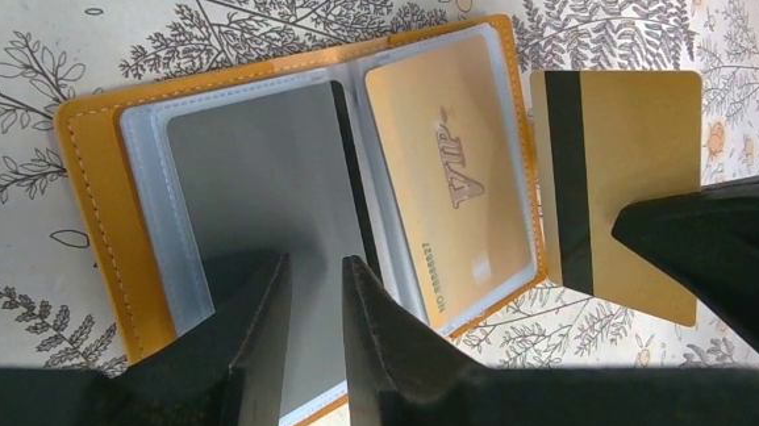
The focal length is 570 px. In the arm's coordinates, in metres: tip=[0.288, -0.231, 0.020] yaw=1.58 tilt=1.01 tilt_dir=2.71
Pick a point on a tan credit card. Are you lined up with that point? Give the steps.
Tan credit card: at (432, 91)
Where the gripper would land if lowered vertically: (297, 262)
Offset right in the picture ≈ 0.045 m
Offset up in the picture ≈ 0.052 m
Picture right, in the arm's axes = (cos(yaw), sin(yaw)) = (cos(1.58), sin(1.58)) = (-0.009, 1.000)
Picture up, in the arm's axes = (-sin(yaw), cos(yaw)) = (-1.000, -0.009)
Move = offset right × picture right + offset up × picture up = 0.045 × (-0.009, 1.000) + 0.052 × (-1.000, -0.009) = (-0.052, 0.045) m
New position = tip + move = (0.288, -0.231) + (-0.052, 0.045) = (0.236, -0.186) m
Length of the move = √((-0.052)² + 0.045²) = 0.069 m
Lined up (within 0.02 m)? 0.069 ≥ 0.02, so no
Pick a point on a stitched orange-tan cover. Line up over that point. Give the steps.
Stitched orange-tan cover: at (87, 117)
Where the gripper would land if lowered vertically: (297, 262)
Offset right in the picture ≈ -0.055 m
Offset up in the picture ≈ 0.037 m
Picture right, in the arm's axes = (cos(yaw), sin(yaw)) = (cos(1.58), sin(1.58)) = (-0.009, 1.000)
Picture up, in the arm's axes = (-sin(yaw), cos(yaw)) = (-1.000, -0.009)
Move = offset right × picture right + offset up × picture up = -0.055 × (-0.009, 1.000) + 0.037 × (-1.000, -0.009) = (-0.037, -0.055) m
New position = tip + move = (0.288, -0.231) + (-0.037, -0.055) = (0.251, -0.286) m
Length of the move = √((-0.037)² + (-0.055)²) = 0.066 m
Lined up to begin with (within 0.02 m)? 0.066 ≥ 0.02, so no
